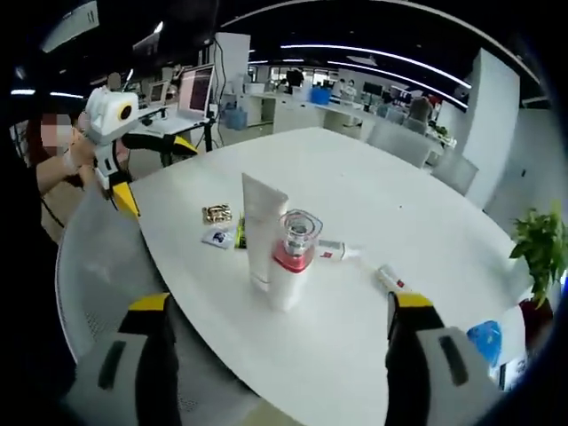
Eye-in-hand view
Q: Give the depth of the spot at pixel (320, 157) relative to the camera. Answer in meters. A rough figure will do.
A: 0.73
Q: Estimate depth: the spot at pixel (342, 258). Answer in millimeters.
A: 331
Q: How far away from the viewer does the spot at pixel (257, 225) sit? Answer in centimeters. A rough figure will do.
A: 20
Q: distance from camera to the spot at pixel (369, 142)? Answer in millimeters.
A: 1107
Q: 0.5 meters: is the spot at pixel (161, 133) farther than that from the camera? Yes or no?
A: no
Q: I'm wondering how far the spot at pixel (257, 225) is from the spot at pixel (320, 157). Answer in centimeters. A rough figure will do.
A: 60
